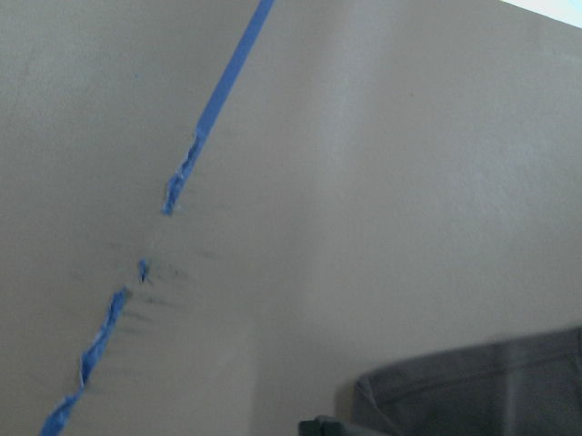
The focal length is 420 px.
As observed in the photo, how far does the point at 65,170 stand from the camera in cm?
25.7

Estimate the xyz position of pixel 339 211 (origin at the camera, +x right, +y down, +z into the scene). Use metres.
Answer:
(0.030, -0.006, 0.264)

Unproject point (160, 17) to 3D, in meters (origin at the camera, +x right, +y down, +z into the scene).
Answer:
(-0.094, -0.145, 0.302)

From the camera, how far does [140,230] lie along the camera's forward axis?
24.8cm

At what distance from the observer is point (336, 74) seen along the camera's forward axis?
0.980 ft

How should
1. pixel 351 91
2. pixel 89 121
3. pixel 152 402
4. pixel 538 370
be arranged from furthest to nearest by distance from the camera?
pixel 351 91, pixel 89 121, pixel 538 370, pixel 152 402

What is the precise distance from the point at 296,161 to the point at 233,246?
0.228 ft

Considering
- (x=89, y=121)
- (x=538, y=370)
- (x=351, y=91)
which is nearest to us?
(x=538, y=370)

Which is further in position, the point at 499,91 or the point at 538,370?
the point at 499,91

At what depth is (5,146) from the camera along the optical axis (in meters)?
0.259

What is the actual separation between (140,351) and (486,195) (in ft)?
0.759

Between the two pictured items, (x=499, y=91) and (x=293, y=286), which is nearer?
(x=293, y=286)

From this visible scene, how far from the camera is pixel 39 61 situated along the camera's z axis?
11.08 inches

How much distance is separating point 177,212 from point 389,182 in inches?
5.30

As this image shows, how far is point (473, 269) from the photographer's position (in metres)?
0.259

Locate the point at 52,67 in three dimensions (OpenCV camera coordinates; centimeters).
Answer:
(-15.9, -10.2, 28.1)

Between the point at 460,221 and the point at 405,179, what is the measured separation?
4.4cm

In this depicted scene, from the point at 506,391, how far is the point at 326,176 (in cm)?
16.1

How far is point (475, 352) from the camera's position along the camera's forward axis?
9.50 inches

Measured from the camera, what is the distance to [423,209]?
0.884 ft

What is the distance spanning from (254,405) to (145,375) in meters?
0.059

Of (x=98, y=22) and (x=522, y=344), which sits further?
(x=98, y=22)

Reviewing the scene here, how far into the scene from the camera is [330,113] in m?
0.287
